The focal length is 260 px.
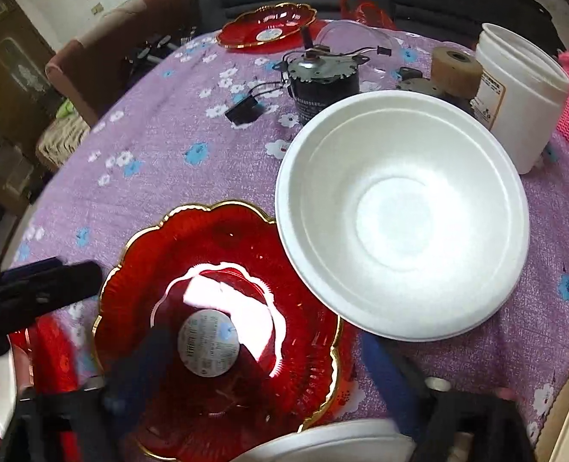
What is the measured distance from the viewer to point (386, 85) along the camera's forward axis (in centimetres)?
21.8

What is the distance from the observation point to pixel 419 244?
5.10 inches

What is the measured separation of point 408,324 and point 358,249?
0.168ft

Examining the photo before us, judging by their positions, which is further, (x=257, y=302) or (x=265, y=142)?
(x=265, y=142)

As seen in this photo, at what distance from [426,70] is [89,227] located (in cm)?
40.1

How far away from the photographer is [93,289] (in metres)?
0.10

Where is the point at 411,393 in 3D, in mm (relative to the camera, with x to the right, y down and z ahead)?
(39, 47, 61)

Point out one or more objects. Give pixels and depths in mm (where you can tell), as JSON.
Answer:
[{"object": "cardboard roll", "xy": [456, 72]}, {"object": "red scalloped glass plate", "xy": [226, 303]}, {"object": "white foam bowl", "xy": [401, 217], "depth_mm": 138}, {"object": "white tub", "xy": [521, 89]}]

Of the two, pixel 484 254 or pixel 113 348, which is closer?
pixel 484 254

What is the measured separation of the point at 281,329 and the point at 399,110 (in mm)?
138

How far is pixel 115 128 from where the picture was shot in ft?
0.96

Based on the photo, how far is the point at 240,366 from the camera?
0.433 feet

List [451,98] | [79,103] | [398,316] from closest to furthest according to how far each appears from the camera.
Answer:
[398,316] → [451,98] → [79,103]

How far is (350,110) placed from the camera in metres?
0.13

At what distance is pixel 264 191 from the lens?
18.4 cm

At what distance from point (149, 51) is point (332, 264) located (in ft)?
4.36

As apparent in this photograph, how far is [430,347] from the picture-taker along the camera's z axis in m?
0.12

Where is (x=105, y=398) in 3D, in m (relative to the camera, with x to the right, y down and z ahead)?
(-0.055, 0.051, 0.054)
